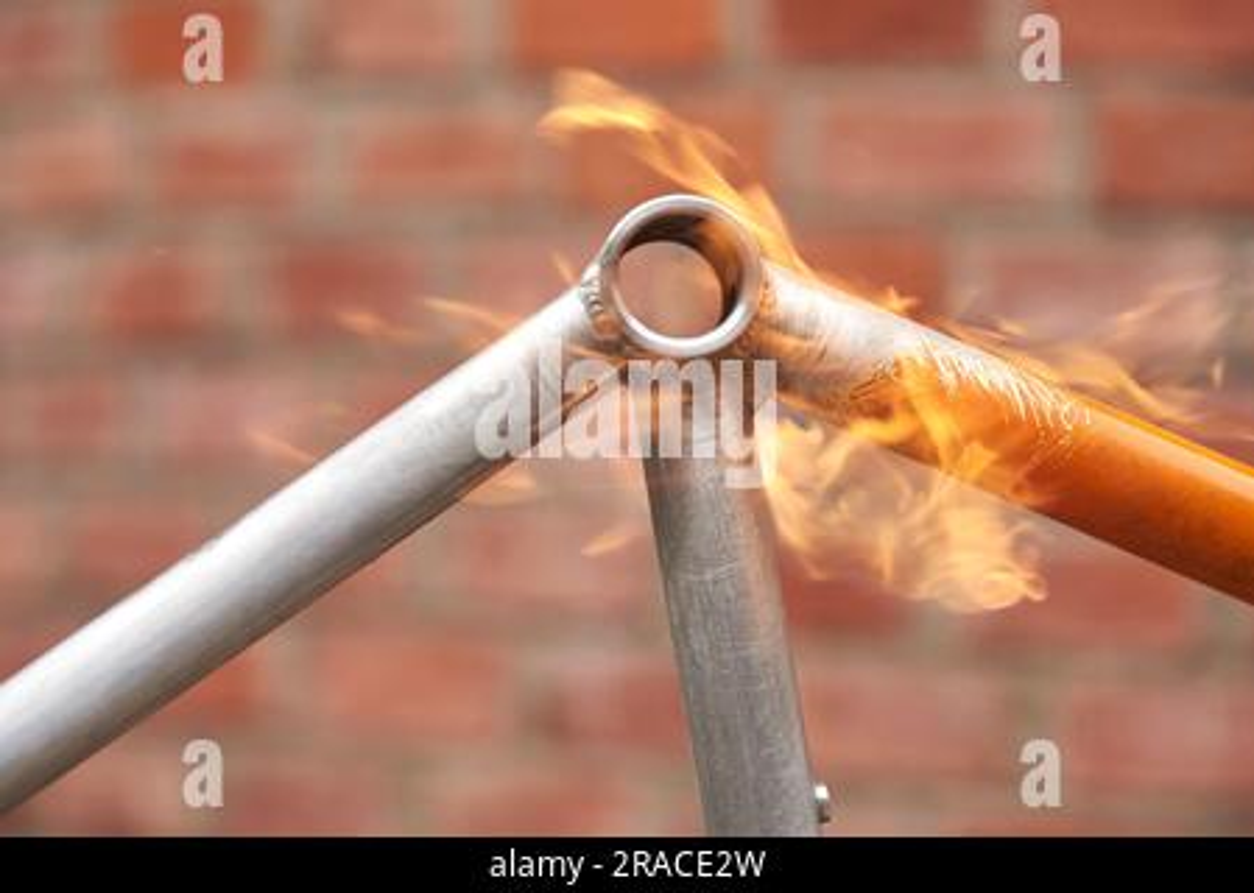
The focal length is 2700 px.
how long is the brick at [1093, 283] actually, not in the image around 0.2 m
